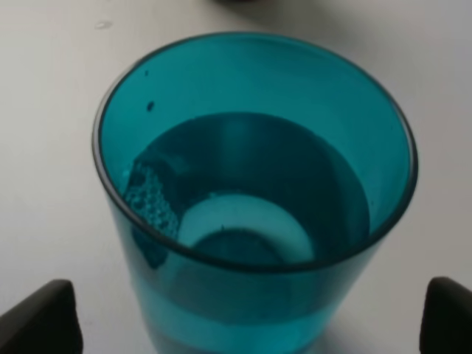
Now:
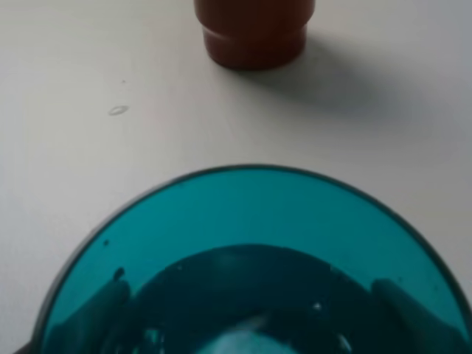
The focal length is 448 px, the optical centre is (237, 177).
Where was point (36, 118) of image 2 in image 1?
[22, 25]
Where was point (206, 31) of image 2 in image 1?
out of view
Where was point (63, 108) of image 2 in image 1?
[48, 19]
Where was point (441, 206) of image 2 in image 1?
hidden
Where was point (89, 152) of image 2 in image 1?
[75, 59]
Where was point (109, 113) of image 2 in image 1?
[93, 26]
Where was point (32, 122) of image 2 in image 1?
[17, 29]
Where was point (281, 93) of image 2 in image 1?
[256, 22]
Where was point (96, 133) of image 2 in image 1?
[82, 44]
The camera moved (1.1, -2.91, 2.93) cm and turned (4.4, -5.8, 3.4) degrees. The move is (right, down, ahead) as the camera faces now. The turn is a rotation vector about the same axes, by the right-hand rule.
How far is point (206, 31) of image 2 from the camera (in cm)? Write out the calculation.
Same point in image 1: out of view, so can't triangulate
Estimated depth ≈ 28.5 cm
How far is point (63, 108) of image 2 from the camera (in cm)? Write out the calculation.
Same point in image 1: (48, 19)
Lens distortion: small
With the camera's turn undone = (48, 19) rotated by (-4.4, 5.8, -3.4) degrees = (96, 71)
Parallax in y = 71 - 108 = -37 px
Pixels from centre = 71 - 177 = -106 px
Depth = (focal length × move down - pixels from centre × move ahead) / parallax = (448 × (-2.91) - (-106) × 2.93) / (-37) = (-1303.68 - (-310.58)) / (-37) = -993.1 / (-37) = 26.8 cm
